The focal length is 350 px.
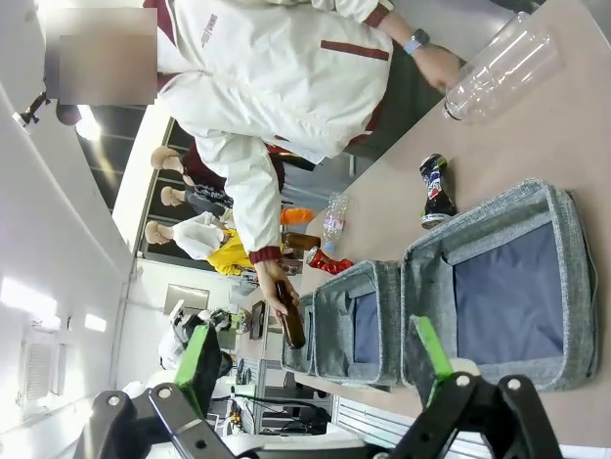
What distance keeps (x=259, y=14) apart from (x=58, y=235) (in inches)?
117.12

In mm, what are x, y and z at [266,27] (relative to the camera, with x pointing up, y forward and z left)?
(407, 634, 78)

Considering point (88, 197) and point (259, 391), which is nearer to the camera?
point (259, 391)

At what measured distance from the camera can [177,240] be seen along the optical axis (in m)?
2.484

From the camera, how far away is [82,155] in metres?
2.897

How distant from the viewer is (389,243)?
76.4 cm

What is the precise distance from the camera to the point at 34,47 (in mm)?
1657

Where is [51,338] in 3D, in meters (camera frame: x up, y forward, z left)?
(-0.974, 2.524, 2.308)

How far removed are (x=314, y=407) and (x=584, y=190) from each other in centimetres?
236.7

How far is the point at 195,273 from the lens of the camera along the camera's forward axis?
5.780 m

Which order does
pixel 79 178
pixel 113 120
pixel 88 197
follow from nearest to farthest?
pixel 79 178 < pixel 88 197 < pixel 113 120

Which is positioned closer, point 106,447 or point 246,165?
point 106,447

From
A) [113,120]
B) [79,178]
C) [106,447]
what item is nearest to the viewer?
[106,447]

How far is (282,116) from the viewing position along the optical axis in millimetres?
774

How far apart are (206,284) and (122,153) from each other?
8.495 ft

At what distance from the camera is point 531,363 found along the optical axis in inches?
13.61

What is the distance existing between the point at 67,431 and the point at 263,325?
255.8 cm

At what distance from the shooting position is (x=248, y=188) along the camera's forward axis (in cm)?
85.1

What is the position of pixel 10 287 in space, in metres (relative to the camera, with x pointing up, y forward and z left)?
(-0.398, 1.865, 2.097)

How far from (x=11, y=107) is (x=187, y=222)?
157.7 cm

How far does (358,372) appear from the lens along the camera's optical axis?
0.747m

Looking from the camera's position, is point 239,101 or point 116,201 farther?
point 116,201

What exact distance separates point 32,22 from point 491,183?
2.659 metres
